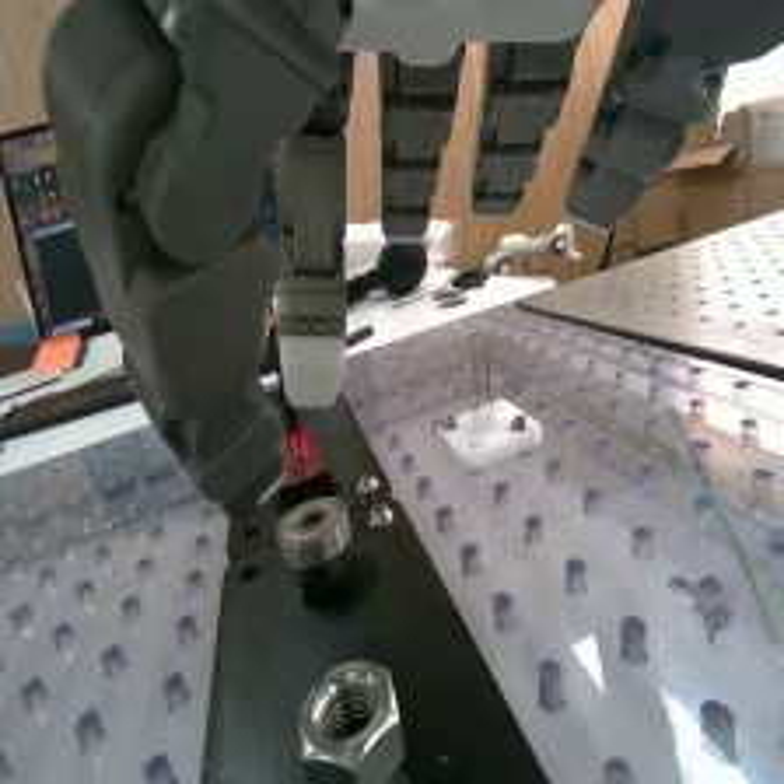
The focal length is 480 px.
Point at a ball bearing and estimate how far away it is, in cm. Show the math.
Pixel: (316, 530)
Edge pixels: (280, 551), (349, 517)
Size in pixels = √((349 − 280)² + (551 − 517)²) = 77 px
True size ≈ 2.3 cm
Distance = focal length × true size / size in pixels = 480 × 2.3 / 77 = 14.3 cm
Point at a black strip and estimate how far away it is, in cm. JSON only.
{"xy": [418, 656], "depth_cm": 12.3}
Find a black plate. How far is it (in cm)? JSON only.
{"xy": [253, 701], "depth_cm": 12.2}
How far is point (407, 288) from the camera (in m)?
1.027
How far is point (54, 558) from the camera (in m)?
0.235
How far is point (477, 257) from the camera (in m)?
2.696
